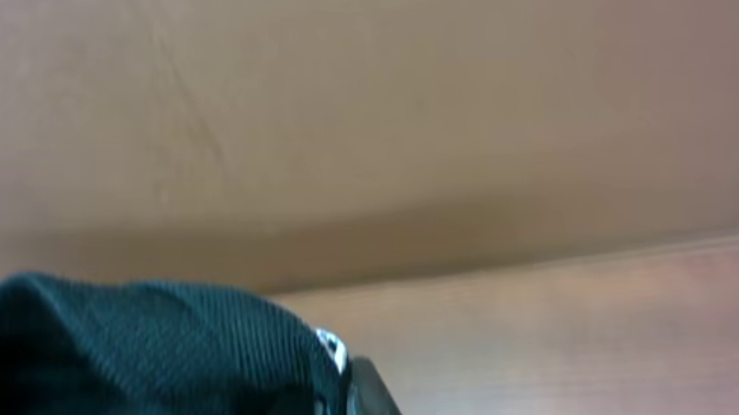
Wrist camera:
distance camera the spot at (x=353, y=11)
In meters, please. 0.455 m
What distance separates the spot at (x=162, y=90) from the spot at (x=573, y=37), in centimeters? 41.8 cm
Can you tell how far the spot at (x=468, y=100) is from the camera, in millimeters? 531 mm
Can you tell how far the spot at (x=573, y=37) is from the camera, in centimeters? 48.3 cm
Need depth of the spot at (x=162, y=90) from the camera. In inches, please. 20.0 in
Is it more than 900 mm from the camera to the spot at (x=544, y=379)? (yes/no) no
